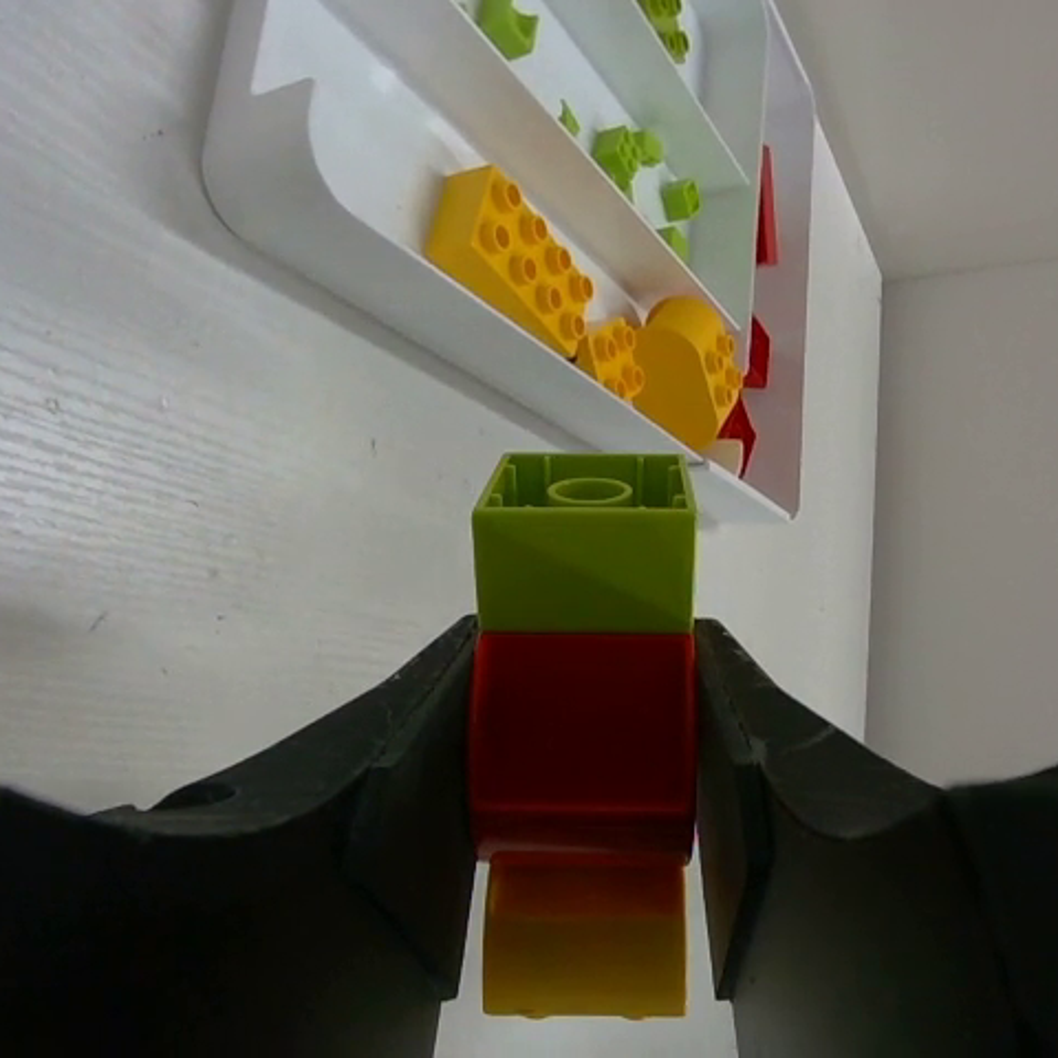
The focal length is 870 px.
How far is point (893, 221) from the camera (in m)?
0.856
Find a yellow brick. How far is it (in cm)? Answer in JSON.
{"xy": [488, 241], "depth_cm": 26.2}
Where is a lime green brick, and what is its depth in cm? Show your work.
Position in the image: (585, 538)
Edges: (474, 543), (695, 543)
Apparent size = 695 − 474 = 221 px
Physical size ≈ 3.1 cm
Distance = focal length × physical size ÷ apparent size = 870 × 3.1 ÷ 221 = 12.2 cm
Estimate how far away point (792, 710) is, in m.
0.100
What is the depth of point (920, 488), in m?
0.897
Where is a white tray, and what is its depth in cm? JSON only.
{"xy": [351, 104], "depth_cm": 24.2}
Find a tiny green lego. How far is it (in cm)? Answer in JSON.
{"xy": [679, 197], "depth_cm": 41.4}
